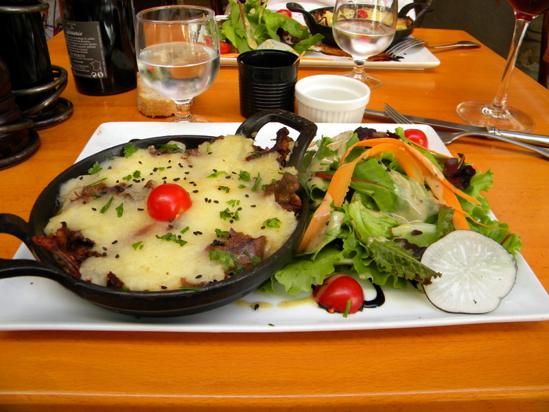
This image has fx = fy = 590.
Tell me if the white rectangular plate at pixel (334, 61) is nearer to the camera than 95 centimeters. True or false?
true
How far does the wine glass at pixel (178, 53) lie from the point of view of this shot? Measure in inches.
21.5 inches
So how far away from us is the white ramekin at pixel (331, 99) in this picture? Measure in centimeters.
60.1 centimeters
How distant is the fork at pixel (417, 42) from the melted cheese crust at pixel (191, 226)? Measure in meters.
0.471 meters
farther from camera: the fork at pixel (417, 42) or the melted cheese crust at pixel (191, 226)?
the fork
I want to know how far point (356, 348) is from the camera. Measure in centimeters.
37.7 centimeters
